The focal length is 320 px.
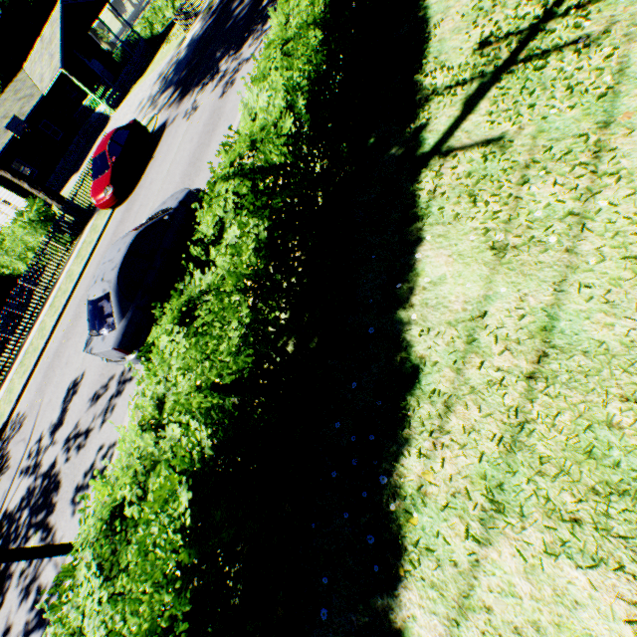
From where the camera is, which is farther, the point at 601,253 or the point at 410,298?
the point at 410,298

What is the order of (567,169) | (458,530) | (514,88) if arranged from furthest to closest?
(514,88)
(567,169)
(458,530)

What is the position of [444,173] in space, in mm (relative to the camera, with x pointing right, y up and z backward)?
(1930, 2220, -4883)

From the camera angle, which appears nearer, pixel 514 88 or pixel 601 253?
pixel 601 253

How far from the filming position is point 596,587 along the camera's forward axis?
243cm

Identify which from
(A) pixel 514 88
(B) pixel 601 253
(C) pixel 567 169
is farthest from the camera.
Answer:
(A) pixel 514 88

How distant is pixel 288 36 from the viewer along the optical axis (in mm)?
5770

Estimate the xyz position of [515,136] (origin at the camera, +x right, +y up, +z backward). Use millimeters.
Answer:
(2739, 2531, -4438)

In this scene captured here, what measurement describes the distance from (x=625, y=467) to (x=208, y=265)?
4.60m

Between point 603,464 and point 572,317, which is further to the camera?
point 572,317

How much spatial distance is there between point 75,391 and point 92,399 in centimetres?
138

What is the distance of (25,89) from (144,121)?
2266 centimetres

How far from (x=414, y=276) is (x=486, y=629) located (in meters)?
3.66

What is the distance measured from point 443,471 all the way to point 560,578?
111cm

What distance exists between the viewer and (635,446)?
2.56 meters

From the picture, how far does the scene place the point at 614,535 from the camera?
8.16ft

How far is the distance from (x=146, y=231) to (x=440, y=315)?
21.8 ft

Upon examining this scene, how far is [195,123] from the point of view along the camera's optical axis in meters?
13.6

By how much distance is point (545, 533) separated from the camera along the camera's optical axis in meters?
2.70

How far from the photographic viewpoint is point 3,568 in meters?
7.63

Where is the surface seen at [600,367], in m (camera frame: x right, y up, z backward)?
(2.60, -0.45, -2.94)

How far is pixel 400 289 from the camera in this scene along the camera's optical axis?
450 cm

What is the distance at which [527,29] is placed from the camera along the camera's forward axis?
5113mm
